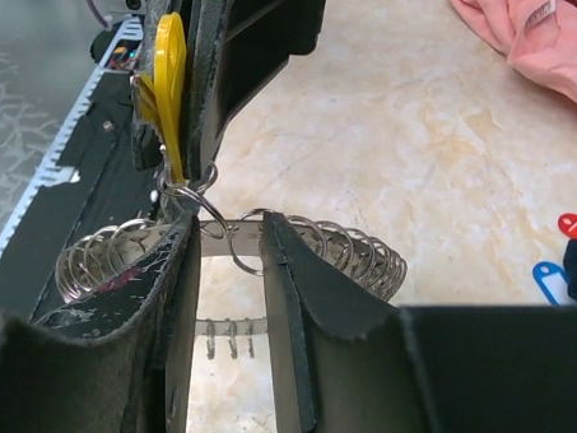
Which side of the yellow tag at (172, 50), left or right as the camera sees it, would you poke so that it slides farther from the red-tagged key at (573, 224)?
right
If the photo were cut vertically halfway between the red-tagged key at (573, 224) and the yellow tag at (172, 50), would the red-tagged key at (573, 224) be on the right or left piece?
right
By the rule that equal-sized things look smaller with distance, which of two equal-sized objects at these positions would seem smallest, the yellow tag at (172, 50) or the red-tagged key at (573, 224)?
the red-tagged key
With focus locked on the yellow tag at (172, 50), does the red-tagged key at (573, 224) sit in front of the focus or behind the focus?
behind the focus
